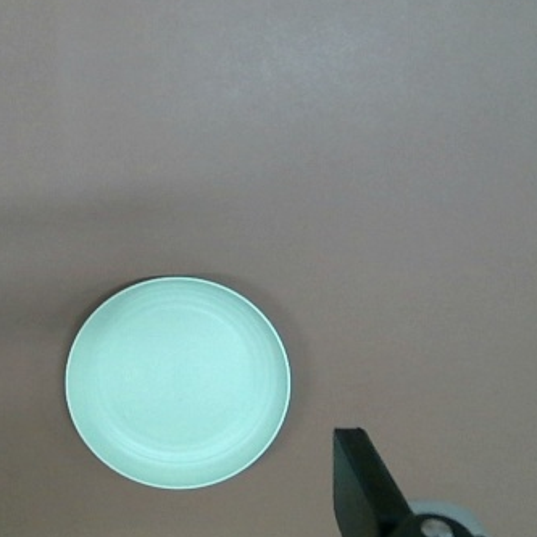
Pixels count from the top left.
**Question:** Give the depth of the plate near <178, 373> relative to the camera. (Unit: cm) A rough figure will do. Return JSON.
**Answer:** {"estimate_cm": 64}

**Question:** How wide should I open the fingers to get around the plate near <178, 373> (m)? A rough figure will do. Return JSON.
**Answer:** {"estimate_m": 0.22}

